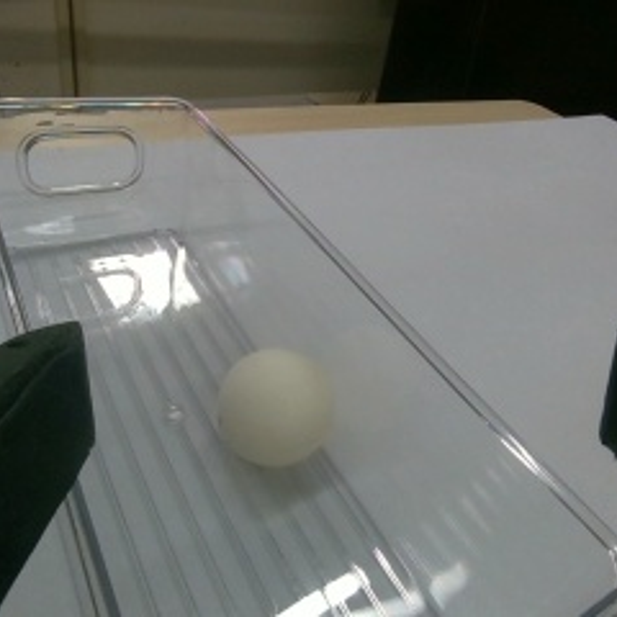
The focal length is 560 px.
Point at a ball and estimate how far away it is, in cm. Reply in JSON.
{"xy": [276, 407], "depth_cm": 18.4}
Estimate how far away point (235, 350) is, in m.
0.249
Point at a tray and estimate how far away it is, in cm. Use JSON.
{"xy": [73, 109], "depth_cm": 24.6}
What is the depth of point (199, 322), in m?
0.259
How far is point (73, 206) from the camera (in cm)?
27.8
